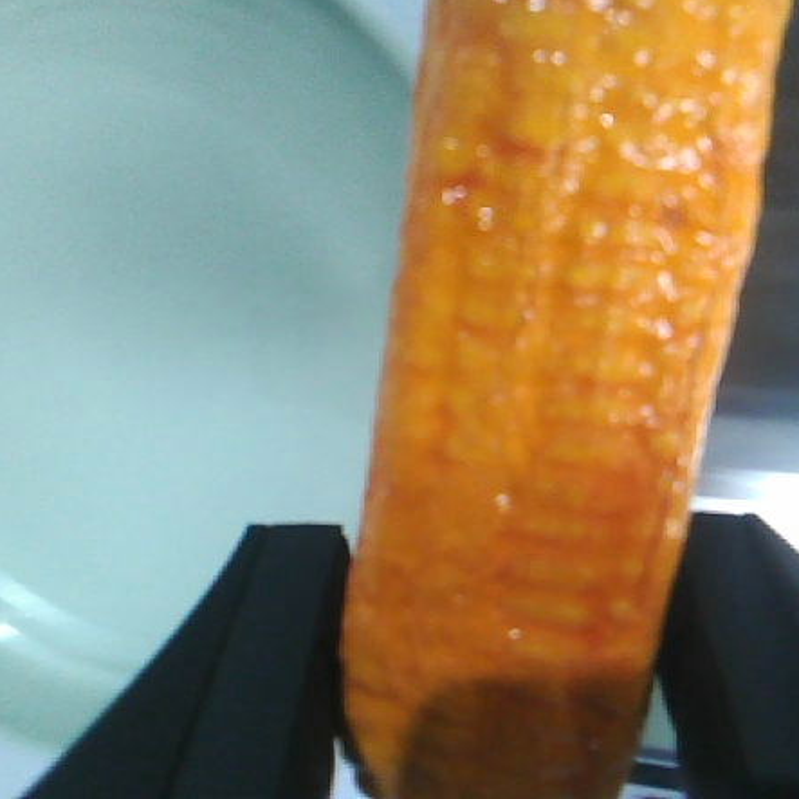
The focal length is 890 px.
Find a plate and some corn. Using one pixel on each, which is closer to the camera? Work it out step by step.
Plate: pixel (159, 127), depth: about 21.2 cm
Corn: pixel (592, 103), depth: about 8.6 cm
Comparison: 8.6 < 21.2
Closer to the camera: corn
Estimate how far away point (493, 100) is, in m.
0.088
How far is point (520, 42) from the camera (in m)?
0.087
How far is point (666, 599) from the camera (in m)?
0.099
